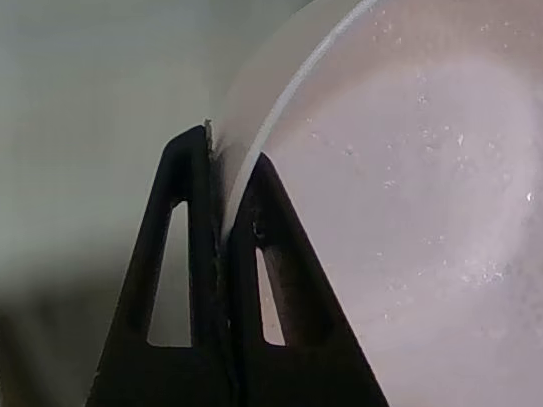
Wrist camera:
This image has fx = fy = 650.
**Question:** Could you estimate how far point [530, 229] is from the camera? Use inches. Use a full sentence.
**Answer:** The depth of point [530, 229] is 7.6 inches.

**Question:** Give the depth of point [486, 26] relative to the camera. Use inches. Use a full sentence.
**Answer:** Measured from the camera, point [486, 26] is 6.7 inches away.

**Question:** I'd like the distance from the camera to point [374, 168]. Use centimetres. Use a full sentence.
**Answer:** Seen from the camera, point [374, 168] lies at a depth of 17.9 centimetres.

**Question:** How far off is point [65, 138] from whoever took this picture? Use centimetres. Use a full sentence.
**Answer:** The range from the camera to point [65, 138] is 44.0 centimetres.

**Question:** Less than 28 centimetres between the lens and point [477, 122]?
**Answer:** yes

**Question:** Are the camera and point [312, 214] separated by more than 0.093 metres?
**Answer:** yes

